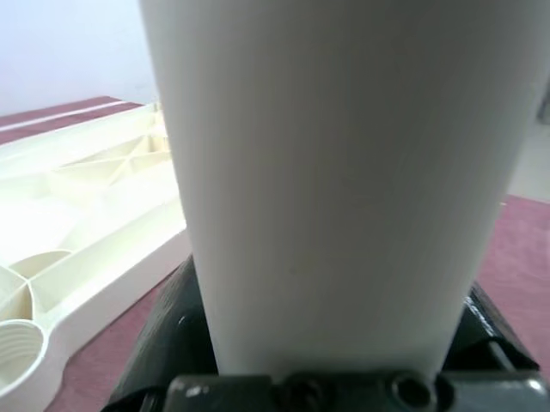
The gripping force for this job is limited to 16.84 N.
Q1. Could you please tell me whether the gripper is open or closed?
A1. Can't tell; its fingertips are hidden

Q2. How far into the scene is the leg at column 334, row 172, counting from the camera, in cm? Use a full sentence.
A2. From the look of it, the leg at column 334, row 172 is 5 centimetres from the camera.

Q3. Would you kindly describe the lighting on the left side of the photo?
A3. Very bright and overexposed

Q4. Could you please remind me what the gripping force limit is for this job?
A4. The gripping force limit is 16.84 N.

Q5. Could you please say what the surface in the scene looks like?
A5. A dusty pink or maroon surface

